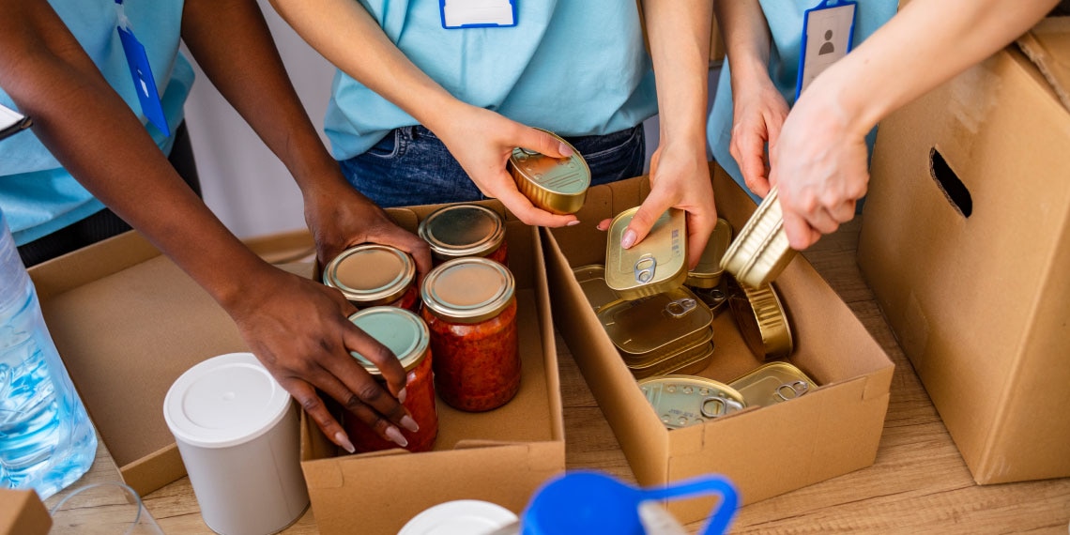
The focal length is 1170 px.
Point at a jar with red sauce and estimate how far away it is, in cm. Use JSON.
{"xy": [473, 333], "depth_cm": 96.7}
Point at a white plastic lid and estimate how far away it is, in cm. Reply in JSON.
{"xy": [224, 402], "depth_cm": 91.2}
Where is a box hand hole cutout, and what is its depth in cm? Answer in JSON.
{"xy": [950, 183], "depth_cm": 102.9}
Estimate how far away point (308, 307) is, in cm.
93.9
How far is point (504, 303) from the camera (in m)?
0.97
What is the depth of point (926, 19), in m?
0.86
